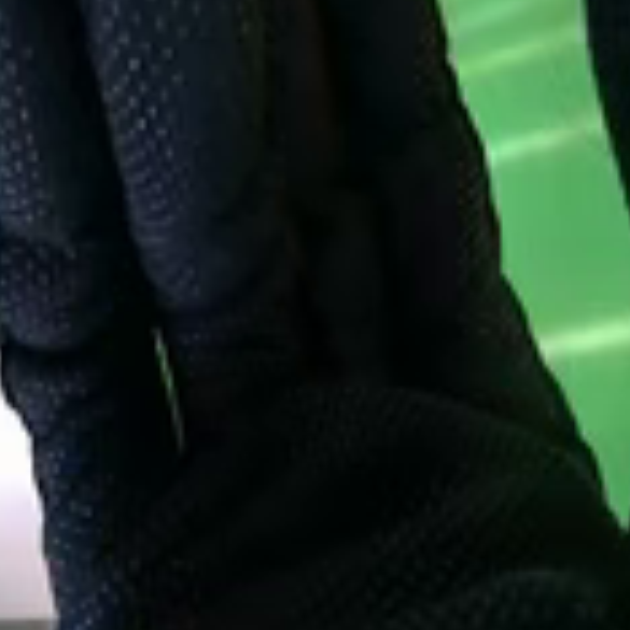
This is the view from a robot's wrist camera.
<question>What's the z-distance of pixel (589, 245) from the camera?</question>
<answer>About 0.791 m from the camera.</answer>
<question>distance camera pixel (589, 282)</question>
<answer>Roughly 0.800 m from the viewpoint.</answer>
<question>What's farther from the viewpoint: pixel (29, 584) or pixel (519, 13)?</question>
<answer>The more distant is pixel (29, 584).</answer>
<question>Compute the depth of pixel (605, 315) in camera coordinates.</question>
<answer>Somewhere near 0.805 m.</answer>
